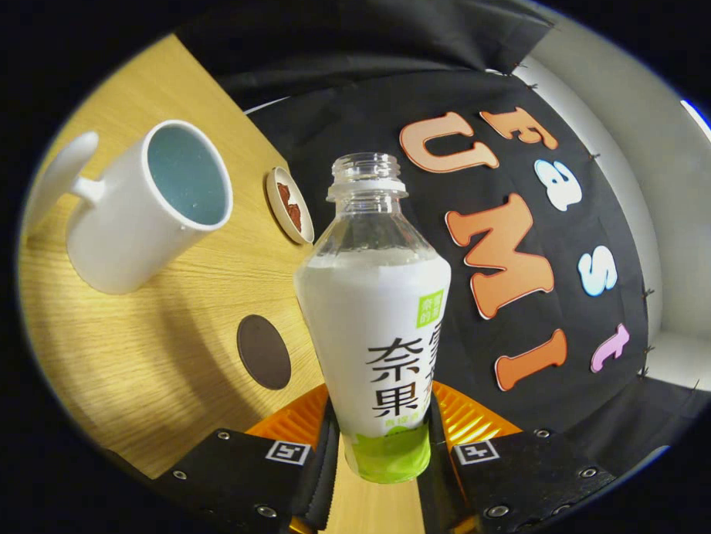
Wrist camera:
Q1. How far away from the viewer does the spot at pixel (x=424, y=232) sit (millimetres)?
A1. 648 mm

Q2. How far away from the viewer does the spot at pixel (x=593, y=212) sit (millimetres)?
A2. 589 mm

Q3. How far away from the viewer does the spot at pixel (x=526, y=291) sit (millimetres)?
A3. 592 mm

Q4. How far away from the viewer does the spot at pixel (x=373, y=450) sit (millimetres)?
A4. 93 mm

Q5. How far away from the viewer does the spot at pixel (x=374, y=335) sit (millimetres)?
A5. 75 mm

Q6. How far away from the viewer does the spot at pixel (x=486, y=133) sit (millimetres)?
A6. 660 mm

